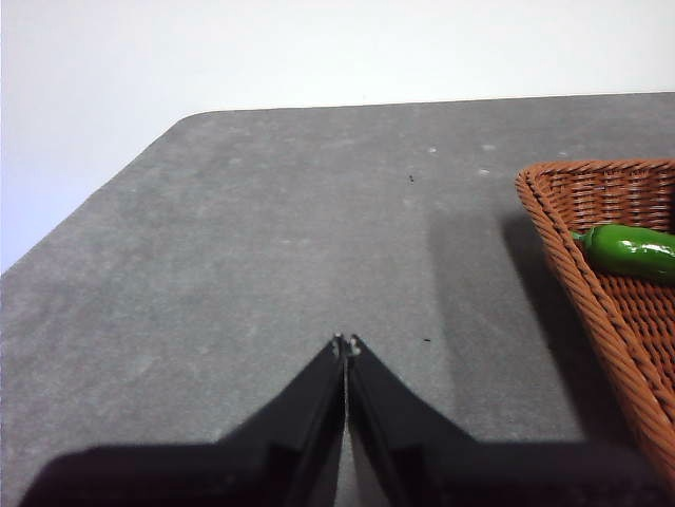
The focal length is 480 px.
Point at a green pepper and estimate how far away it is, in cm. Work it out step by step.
Position in the image: (617, 248)
Endpoints: (619, 274), (629, 226)
Size in pixels = √((629 − 619)² + (274 − 226)²) = 49 px
Actual size ≈ 3.2 cm
Distance from the camera = focal length × actual size ÷ size in pixels = 480 × 3.2 ÷ 49 = 31.3 cm
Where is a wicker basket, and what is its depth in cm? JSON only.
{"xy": [638, 351], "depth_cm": 19.8}
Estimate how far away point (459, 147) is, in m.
0.565
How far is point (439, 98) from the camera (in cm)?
72.4
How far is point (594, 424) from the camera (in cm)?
24.2
